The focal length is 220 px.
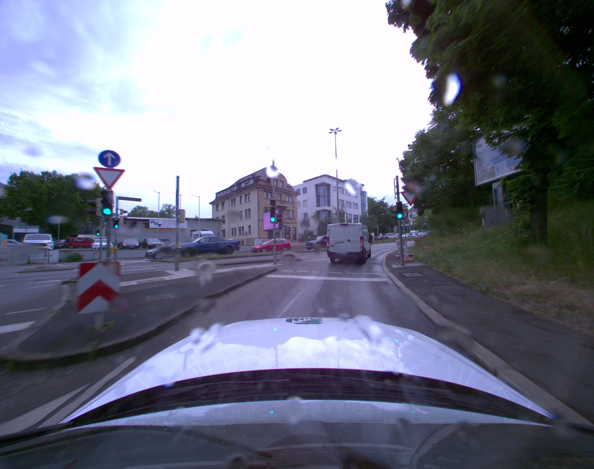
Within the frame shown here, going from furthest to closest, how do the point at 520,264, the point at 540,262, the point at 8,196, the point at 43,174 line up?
the point at 43,174
the point at 8,196
the point at 520,264
the point at 540,262

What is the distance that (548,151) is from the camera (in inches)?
215

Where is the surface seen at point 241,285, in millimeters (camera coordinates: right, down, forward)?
(-1753, 1537, 6558)

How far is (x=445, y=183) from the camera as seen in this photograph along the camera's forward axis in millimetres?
15095

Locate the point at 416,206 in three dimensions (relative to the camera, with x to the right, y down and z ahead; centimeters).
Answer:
(1179, -265, 2280)

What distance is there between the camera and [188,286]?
6.34m

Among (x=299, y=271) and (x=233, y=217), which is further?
(x=233, y=217)

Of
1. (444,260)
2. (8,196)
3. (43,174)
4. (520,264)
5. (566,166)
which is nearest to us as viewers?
(520,264)

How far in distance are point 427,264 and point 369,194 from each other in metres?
73.8

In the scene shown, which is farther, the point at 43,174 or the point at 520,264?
the point at 43,174

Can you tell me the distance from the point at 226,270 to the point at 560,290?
9461mm

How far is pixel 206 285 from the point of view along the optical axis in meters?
6.25

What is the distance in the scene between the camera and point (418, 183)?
2522cm

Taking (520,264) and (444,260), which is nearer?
(520,264)

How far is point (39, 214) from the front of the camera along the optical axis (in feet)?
150

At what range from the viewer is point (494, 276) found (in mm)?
5672

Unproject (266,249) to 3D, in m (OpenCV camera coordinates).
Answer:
(-3.34, 1.58, 21.65)

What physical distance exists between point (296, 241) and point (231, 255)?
30.3 meters

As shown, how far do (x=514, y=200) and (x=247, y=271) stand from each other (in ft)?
29.1

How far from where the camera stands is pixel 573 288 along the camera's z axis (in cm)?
386

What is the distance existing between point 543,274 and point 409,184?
18357mm

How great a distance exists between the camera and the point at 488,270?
6.16 metres

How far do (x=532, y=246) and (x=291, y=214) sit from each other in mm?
45185
